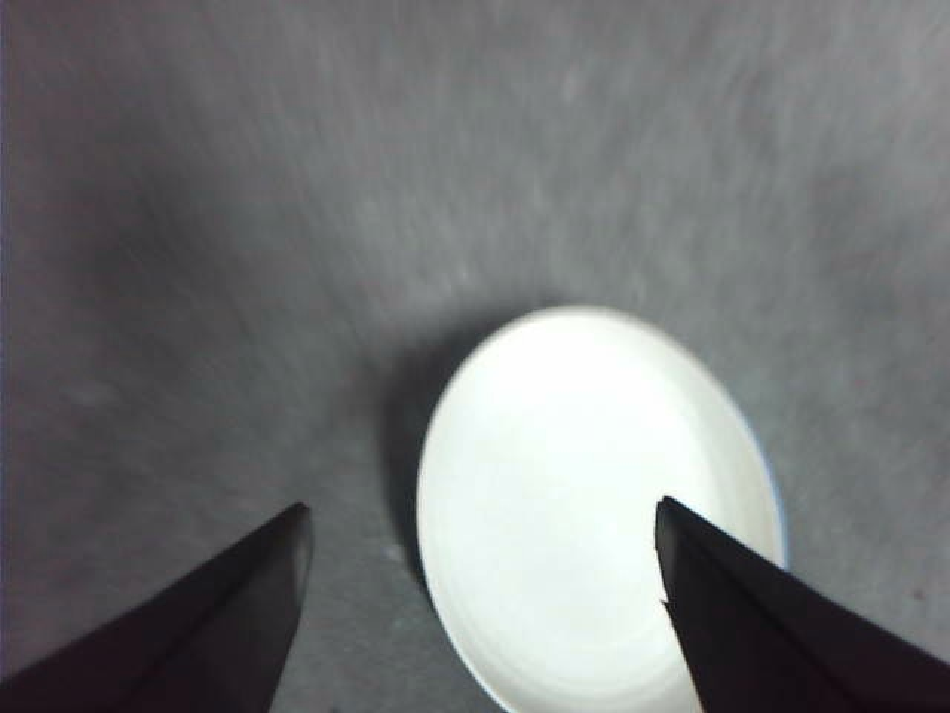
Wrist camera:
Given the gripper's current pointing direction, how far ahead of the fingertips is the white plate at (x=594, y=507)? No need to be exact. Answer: 19 cm
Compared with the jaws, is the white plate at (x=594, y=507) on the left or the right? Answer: Right
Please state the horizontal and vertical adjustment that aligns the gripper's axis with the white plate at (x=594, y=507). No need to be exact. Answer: Right by 5 cm; down by 12 cm
